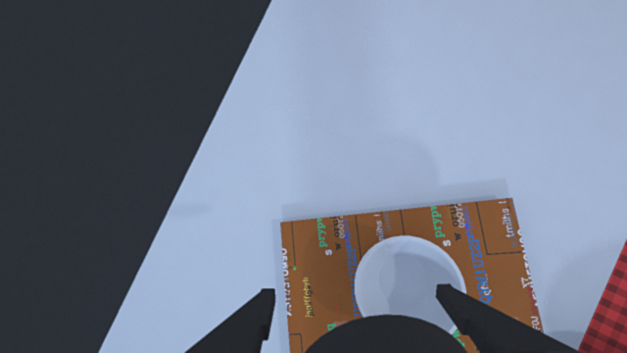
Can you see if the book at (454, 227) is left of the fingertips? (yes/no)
no
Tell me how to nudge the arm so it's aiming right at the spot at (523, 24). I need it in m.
right 0.204 / up 0.183
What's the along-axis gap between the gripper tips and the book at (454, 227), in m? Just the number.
0.125
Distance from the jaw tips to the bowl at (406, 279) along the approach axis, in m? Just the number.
0.114
